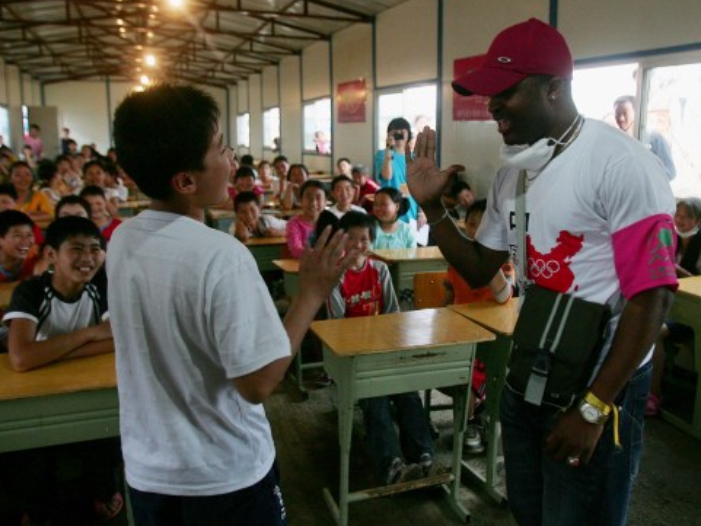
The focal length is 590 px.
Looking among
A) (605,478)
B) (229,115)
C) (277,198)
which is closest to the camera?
(605,478)

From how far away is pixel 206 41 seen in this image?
13.2 m

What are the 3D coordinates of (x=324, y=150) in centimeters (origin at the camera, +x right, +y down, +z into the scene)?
(-51, -215, 1128)

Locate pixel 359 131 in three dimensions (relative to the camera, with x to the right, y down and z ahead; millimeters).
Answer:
(134, -2105, 9450)

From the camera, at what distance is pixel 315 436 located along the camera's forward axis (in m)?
3.07

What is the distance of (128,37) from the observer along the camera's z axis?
1293cm

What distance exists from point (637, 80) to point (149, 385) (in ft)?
13.9

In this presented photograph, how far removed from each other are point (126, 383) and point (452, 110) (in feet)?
20.5

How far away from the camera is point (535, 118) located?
117 centimetres

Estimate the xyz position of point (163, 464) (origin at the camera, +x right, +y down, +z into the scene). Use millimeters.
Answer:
(-329, 354, 1040)

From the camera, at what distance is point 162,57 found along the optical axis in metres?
15.1

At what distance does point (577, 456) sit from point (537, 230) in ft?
1.45

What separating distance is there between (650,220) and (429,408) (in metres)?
2.22

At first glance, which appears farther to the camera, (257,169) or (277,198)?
(257,169)

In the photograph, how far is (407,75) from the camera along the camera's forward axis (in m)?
7.76

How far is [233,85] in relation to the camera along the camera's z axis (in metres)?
19.4

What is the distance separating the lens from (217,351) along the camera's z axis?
3.18 ft

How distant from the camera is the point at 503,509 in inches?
97.7

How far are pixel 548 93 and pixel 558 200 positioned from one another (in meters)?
0.21

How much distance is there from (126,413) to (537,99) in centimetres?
98

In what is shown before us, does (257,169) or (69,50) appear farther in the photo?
(69,50)

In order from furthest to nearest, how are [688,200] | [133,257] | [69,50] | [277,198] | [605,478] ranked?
[69,50]
[277,198]
[688,200]
[605,478]
[133,257]
